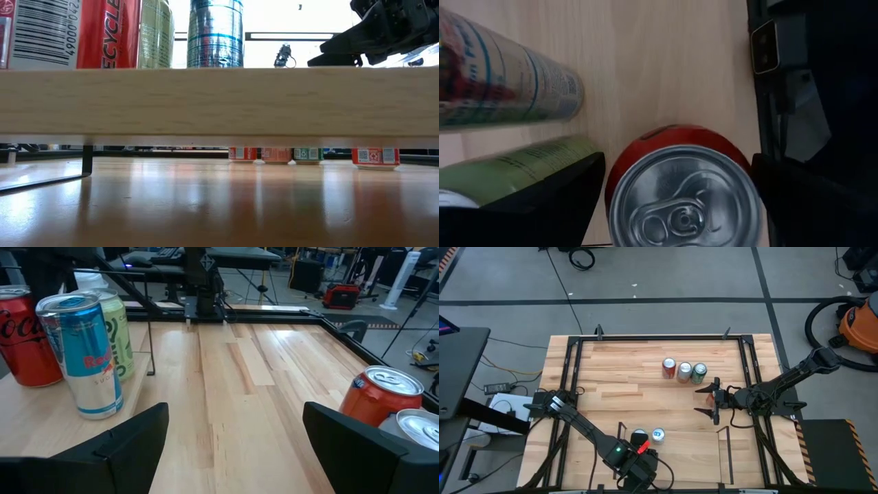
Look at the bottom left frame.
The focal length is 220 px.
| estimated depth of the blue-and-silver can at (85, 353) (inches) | 8.4 |
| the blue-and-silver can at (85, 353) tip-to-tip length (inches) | 5.5 |
